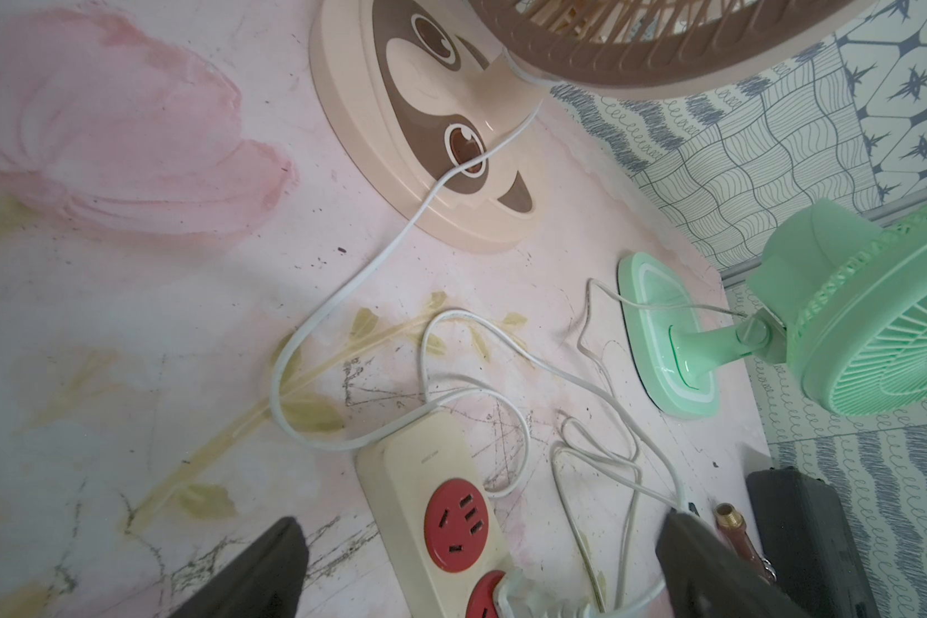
[request] Would the green fan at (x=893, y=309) remain out ahead of the end effector after it moves 40 centimeters forward? Write 1 for yes and 0 for no.
[reply] 0
[request] The plug at (x=537, y=617): still ahead of the fingertips after they advance 4 centimeters in the direction they face? Write 1 for yes and 0 for no.
[reply] 0
[request] The plug at (x=537, y=617) - up or down from the gripper's centerline in the wrist image?
[reply] down
